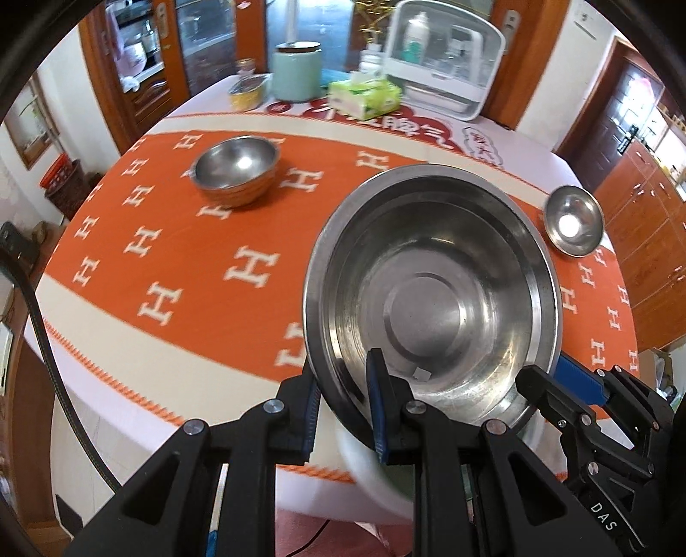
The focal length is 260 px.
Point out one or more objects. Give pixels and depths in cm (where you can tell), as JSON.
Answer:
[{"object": "orange cloth", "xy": [170, 240], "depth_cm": 27.6}, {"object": "small steel bowl", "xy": [236, 169], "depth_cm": 29.9}, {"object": "white lidded rack", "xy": [445, 59]}, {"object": "yellow tin", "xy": [247, 91], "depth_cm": 39.9}, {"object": "green tissue pack", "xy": [365, 97], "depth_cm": 39.3}, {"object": "mint canister", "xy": [296, 70], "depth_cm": 38.7}]

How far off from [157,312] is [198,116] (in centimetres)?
46.3

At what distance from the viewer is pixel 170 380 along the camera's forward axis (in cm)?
20.7

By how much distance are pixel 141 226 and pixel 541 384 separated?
0.444m

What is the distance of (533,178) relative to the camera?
43.4 centimetres

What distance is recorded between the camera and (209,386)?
21.1 cm

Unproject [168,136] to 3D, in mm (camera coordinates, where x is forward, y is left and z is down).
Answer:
(389, 358, -321)

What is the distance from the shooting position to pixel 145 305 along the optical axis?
237 mm

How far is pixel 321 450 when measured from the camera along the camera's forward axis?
0.197m

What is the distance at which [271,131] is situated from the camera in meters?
0.392

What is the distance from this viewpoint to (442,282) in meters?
0.158

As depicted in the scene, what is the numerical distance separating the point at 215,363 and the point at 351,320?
16.0 centimetres

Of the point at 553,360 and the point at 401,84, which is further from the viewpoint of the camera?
the point at 401,84

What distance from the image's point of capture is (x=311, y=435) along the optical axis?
7.1 centimetres

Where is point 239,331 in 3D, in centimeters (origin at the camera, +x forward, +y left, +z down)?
(23.8, 9.8, 3.9)

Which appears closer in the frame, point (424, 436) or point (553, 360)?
point (424, 436)

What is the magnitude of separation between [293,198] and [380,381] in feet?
0.933

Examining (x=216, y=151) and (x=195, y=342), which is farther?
(x=216, y=151)
